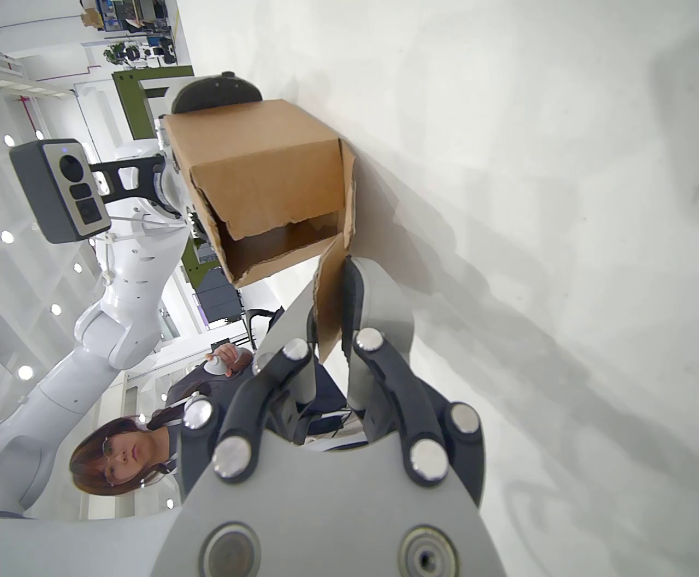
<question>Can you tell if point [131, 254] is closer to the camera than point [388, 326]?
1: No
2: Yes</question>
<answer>1: No</answer>
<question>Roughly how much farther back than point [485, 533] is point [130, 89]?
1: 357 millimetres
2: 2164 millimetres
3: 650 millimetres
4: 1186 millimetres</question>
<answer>3: 650 millimetres</answer>
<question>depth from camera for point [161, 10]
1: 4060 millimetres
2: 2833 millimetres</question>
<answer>1: 4060 millimetres</answer>
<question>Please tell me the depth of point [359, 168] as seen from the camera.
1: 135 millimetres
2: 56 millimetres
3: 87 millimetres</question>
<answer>1: 135 millimetres</answer>
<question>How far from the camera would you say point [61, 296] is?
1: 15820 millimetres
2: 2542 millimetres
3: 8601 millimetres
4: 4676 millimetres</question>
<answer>4: 4676 millimetres</answer>
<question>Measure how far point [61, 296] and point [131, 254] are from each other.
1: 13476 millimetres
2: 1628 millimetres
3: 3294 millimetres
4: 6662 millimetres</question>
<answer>4: 6662 millimetres</answer>
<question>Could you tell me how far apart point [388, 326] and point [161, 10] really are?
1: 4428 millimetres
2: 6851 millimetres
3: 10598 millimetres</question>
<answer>2: 6851 millimetres</answer>
